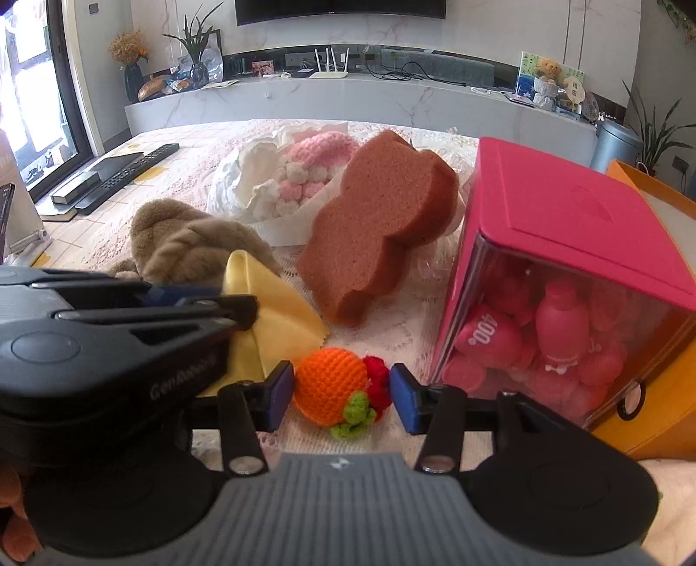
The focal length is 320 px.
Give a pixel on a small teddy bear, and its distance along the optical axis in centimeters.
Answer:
[547, 72], 120.0 centimeters

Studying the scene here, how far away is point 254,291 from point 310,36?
6.710ft

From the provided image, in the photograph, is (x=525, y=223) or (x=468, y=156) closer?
(x=525, y=223)

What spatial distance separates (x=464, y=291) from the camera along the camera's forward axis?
130 mm

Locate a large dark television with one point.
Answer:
[340,8]

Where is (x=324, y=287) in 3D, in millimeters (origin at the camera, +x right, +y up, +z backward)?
(-14, 5, -214)

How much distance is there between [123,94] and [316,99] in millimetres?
1775

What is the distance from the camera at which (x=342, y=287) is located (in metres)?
0.201

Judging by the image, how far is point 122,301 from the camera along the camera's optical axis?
0.413ft

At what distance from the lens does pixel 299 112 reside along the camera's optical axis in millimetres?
1655

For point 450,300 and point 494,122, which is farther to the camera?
point 494,122

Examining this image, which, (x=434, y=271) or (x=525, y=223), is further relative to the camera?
(x=434, y=271)

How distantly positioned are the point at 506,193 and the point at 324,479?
12.5cm

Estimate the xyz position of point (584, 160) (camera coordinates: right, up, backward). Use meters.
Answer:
(1.309, 0.740, -1.316)

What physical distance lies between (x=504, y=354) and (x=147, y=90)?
2.649m

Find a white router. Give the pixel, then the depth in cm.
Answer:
(330,75), 151.8 cm

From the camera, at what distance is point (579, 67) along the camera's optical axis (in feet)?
3.714

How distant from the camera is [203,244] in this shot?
0.205 m

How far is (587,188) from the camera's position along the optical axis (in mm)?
133

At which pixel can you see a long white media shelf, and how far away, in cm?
(348,93), 150.6 cm

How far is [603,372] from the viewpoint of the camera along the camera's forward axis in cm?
12.1
